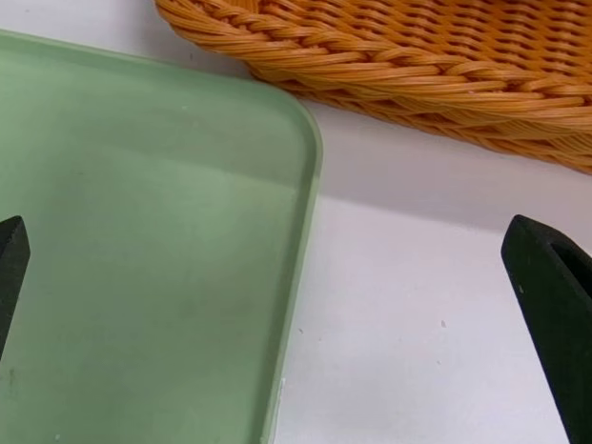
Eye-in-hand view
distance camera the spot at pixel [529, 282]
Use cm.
10.9 cm

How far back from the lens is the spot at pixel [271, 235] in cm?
27.8 cm

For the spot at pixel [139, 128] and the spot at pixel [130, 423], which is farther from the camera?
the spot at pixel [139, 128]

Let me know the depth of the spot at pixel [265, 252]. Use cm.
27.5 cm

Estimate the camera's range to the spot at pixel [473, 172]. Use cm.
30.6 cm

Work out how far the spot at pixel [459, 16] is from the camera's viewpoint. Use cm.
31.8 cm

